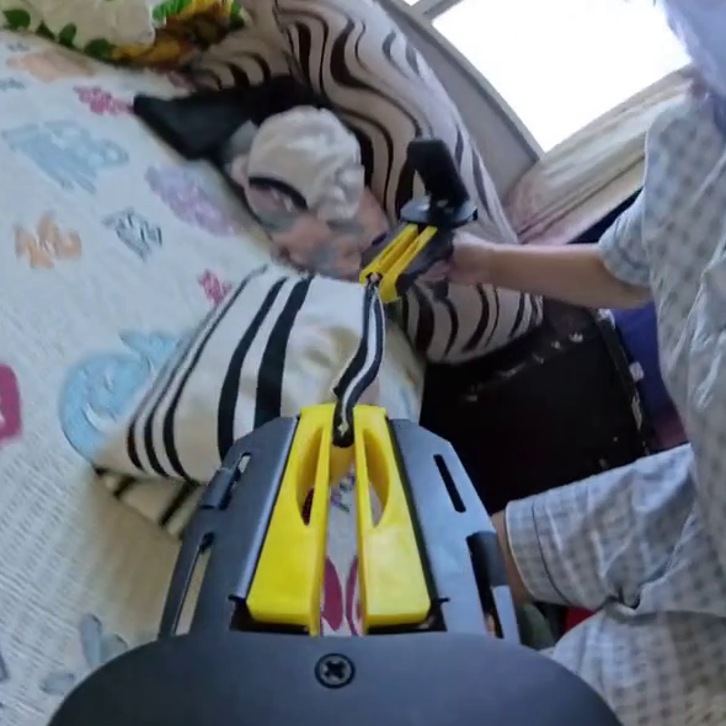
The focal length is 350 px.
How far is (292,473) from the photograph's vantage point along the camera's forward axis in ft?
0.292

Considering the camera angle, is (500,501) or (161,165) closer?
(161,165)

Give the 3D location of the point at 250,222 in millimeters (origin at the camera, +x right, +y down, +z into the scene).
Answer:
(-164, -213, 478)

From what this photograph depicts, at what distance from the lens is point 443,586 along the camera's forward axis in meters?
0.060

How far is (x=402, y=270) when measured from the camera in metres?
0.329

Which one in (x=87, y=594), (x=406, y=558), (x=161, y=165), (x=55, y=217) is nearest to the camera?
(x=406, y=558)

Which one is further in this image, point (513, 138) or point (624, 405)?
point (513, 138)

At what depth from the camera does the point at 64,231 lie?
0.231m

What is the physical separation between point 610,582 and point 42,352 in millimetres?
598

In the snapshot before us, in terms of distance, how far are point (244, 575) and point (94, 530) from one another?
0.177 metres

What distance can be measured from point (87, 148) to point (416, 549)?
520 mm

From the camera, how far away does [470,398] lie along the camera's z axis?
713mm

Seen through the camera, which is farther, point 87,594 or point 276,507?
point 87,594

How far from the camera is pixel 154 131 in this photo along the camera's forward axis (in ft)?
1.362

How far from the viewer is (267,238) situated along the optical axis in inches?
19.36

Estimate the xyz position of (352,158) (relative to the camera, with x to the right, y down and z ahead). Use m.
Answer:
(-0.012, -0.319, 0.490)

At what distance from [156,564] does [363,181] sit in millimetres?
572

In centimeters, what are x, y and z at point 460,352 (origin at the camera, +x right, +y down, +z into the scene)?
(17.9, -2.1, 62.0)

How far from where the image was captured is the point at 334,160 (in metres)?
0.472

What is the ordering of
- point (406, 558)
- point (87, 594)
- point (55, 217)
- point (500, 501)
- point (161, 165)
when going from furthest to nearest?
point (500, 501), point (161, 165), point (55, 217), point (87, 594), point (406, 558)

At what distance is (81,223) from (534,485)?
1.009 meters

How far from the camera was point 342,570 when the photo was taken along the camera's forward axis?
276 millimetres

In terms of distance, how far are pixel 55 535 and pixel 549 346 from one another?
753 millimetres
